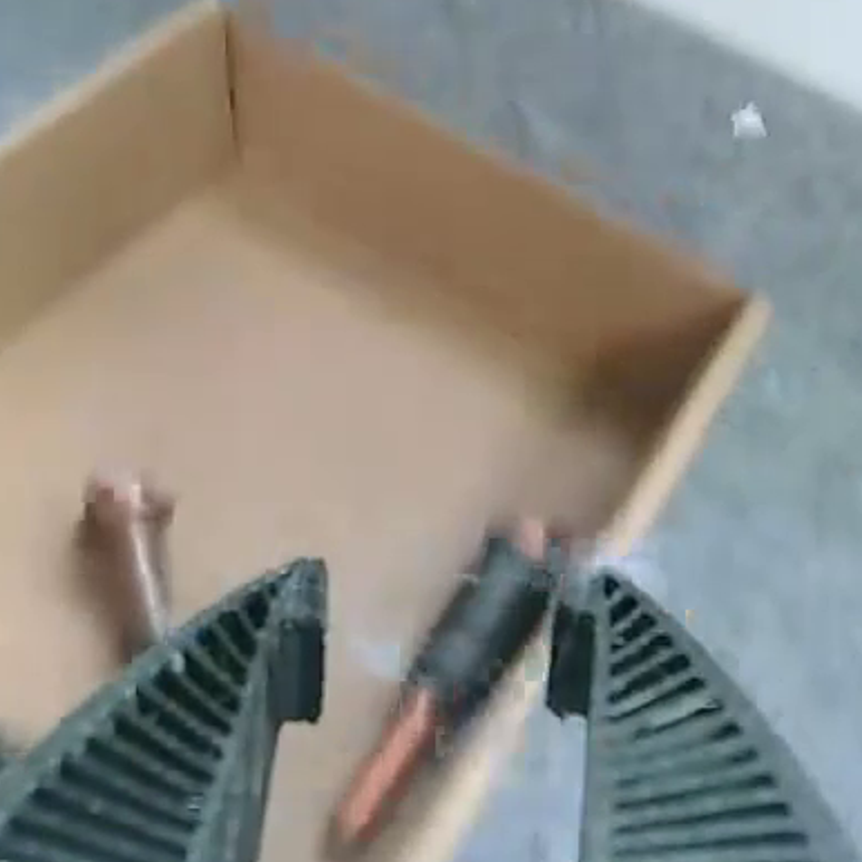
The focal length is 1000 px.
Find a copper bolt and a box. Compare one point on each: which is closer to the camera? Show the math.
Copper bolt: at (126, 512), depth ≈ 20.7 cm
Box: at (231, 278), depth ≈ 25.9 cm
Compare the depths: 20.7 < 25.9
Closer to the camera: copper bolt
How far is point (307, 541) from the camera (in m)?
0.22
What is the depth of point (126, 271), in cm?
25.7
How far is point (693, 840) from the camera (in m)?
0.08
